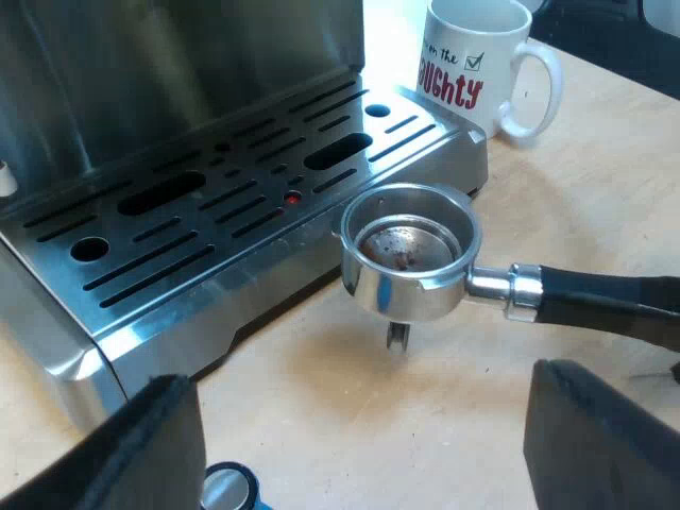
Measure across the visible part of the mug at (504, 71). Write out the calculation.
Physical span ~ 11.2 cm
Opposite edges: (419, 59), (561, 79)
Span in the image = sqrt((561 - 419)**2 + (79 - 59)**2) = 143 px
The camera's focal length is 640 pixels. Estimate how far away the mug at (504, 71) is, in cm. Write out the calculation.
Distance = focal length * physical span / span in the image = 640 * 11.2 / 143 = 50.1 cm
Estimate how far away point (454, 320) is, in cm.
39.8
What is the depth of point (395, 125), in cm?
44.8
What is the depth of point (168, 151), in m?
0.409
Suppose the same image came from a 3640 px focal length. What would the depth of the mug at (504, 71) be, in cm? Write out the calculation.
Distance = focal length * physical span / span in the image = 3640 * 11.2 / 143 = 285.1 cm
